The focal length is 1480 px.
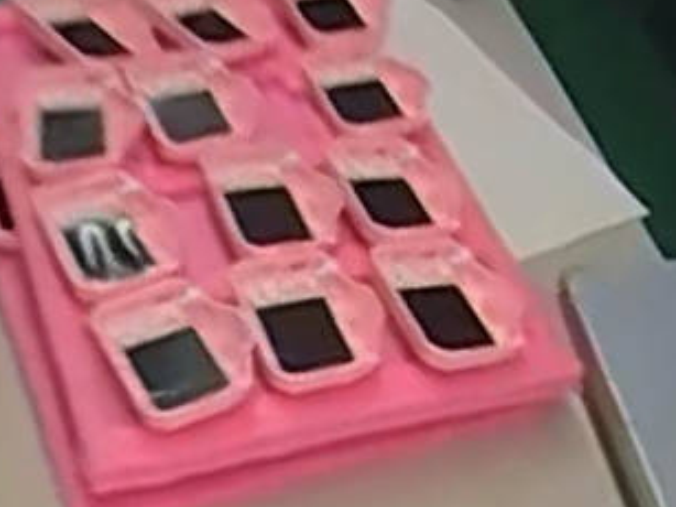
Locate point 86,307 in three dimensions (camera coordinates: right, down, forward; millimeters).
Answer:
(-115, 25, 691)

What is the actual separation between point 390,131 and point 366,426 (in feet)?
0.626

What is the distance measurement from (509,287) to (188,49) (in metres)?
0.237

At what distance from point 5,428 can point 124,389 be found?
0.074m

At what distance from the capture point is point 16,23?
866mm

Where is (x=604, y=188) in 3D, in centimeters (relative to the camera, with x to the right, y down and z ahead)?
(15.1, -3.7, 83.4)

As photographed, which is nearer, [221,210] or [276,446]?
[276,446]

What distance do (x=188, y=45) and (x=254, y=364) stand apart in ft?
0.799

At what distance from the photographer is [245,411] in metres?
0.651

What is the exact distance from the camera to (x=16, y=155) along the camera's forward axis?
0.763m

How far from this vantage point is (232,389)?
2.131 feet

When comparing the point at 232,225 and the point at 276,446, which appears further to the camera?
the point at 232,225

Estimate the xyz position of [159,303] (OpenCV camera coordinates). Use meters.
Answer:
(-0.082, 0.023, 0.689)

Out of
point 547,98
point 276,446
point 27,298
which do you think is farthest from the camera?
point 547,98

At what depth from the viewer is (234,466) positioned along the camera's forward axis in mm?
650

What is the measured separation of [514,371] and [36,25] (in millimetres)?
355

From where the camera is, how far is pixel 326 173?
2.480 feet

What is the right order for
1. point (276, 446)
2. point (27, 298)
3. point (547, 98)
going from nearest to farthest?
point (276, 446) < point (27, 298) < point (547, 98)

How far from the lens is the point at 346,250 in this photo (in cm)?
72.6

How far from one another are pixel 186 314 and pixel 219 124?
0.170 meters

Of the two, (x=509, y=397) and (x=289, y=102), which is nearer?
(x=509, y=397)

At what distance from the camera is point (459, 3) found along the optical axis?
0.958 meters

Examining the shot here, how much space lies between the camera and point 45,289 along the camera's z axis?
0.705 m
